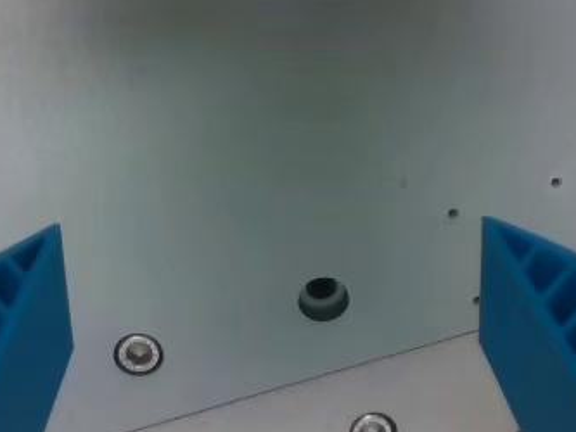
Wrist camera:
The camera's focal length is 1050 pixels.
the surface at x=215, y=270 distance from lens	37.4 centimeters
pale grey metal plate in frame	True
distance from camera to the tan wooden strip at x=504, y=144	Not visible
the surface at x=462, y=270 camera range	38.0 centimeters
